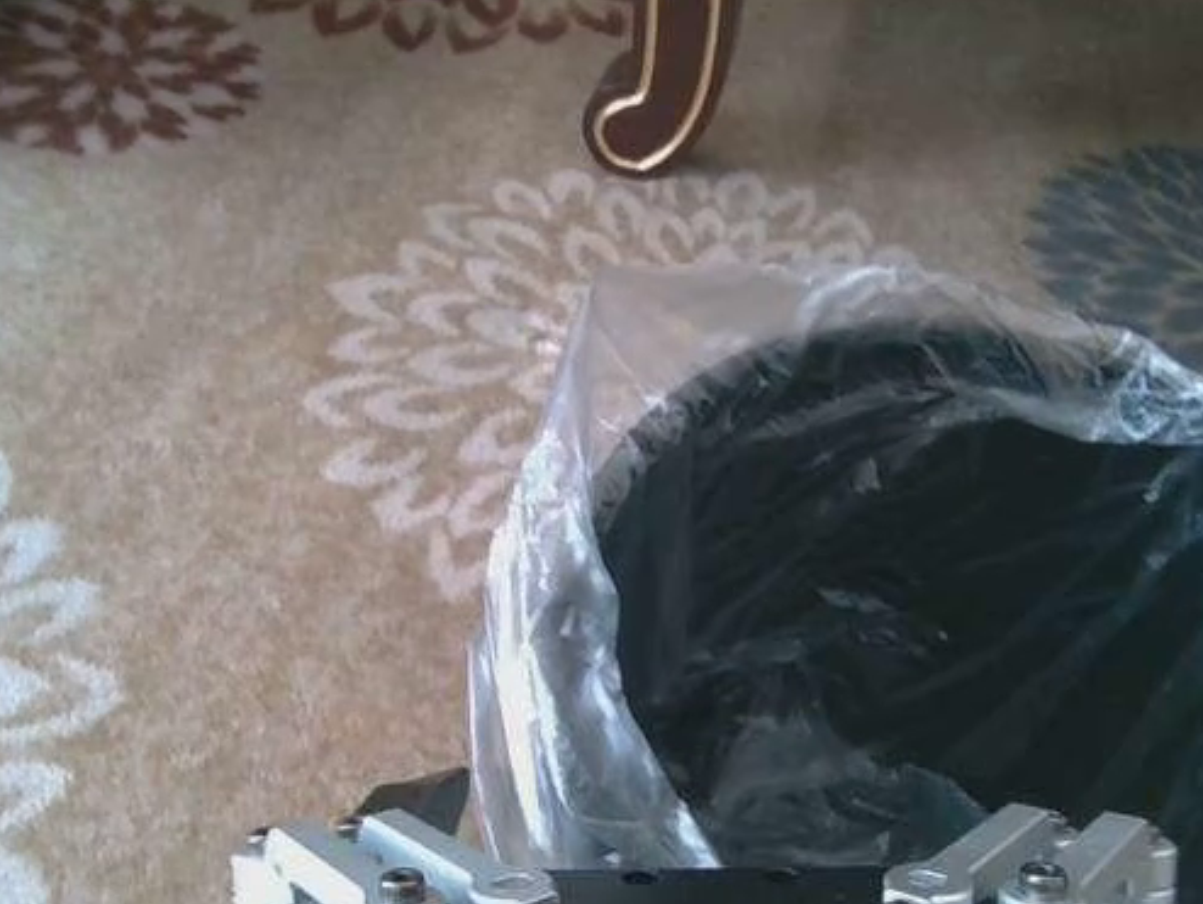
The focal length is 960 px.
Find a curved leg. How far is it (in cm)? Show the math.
Position in the image: (648, 113)
Edges: (630, 51), (723, 87)
Span in pixels = √((723 − 630)² + (87 − 51)²) = 100 px
Physical span ≈ 6.8 cm
Depth = focal length × physical span ÷ span in pixels = 960 × 6.8 ÷ 100 = 65.3 cm
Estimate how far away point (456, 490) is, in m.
0.531
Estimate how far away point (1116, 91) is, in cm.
87.5
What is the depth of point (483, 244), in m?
0.649
